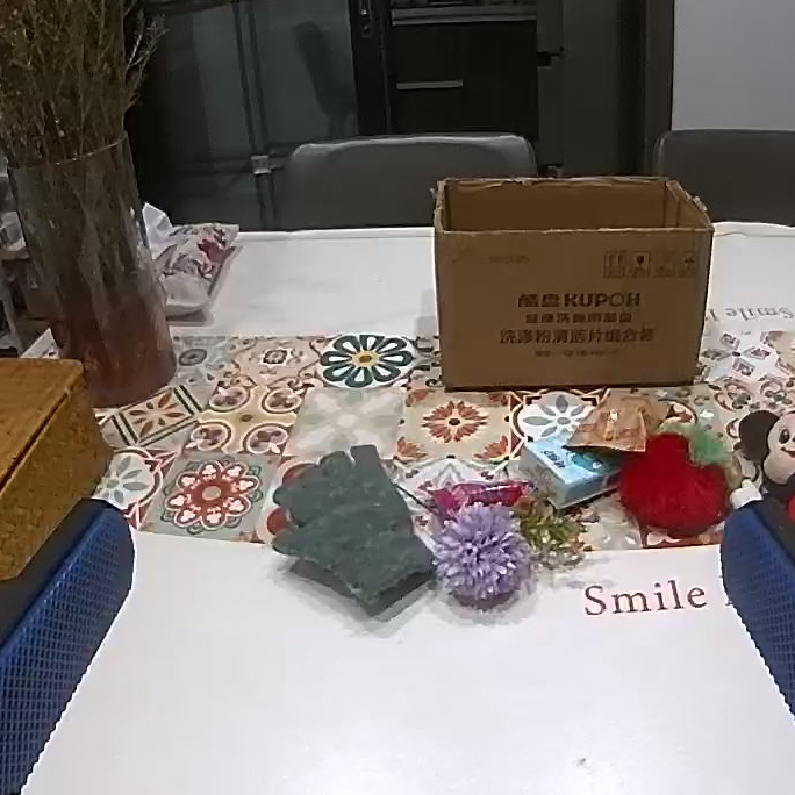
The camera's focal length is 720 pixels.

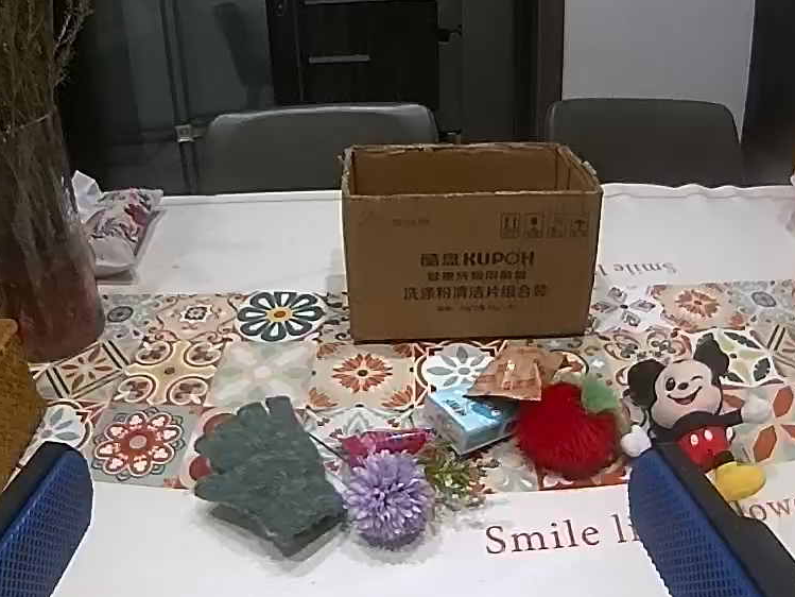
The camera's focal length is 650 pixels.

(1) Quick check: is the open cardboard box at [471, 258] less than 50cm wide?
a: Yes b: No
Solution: a
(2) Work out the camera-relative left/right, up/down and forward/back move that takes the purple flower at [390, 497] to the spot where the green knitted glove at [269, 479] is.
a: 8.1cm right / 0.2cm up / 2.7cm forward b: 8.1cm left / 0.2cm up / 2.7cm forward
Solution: b
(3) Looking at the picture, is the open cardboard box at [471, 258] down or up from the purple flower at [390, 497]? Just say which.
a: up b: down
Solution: a
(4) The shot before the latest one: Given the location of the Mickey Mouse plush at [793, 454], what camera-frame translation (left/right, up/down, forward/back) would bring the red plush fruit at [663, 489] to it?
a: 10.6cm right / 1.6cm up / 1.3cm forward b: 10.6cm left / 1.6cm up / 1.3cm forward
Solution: a
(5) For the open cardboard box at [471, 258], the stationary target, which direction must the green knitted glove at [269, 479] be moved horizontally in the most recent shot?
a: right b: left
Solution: a
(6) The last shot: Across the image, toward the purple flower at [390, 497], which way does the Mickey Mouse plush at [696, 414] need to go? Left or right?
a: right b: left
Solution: b
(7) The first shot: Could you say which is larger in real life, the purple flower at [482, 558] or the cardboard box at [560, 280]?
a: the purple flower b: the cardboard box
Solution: b
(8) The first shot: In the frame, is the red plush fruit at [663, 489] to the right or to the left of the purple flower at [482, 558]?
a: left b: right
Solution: b
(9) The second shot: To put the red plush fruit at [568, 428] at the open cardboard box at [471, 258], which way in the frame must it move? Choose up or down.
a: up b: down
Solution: a
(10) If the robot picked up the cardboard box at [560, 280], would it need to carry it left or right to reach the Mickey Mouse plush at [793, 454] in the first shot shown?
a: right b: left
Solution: a
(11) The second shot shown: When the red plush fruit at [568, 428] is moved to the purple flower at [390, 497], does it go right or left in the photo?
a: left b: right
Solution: a
